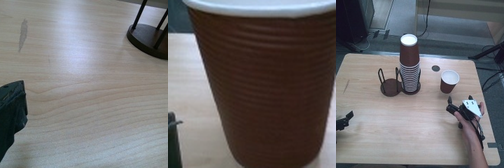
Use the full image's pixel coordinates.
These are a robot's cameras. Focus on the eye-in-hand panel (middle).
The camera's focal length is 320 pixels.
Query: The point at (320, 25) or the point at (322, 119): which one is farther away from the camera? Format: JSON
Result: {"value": "point at (322, 119)"}
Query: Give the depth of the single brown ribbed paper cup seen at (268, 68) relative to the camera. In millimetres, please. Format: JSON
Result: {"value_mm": 146}
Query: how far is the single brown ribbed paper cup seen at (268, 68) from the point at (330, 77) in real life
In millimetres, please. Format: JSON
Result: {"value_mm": 39}
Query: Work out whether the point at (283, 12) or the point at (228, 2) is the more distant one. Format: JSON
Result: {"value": "point at (228, 2)"}
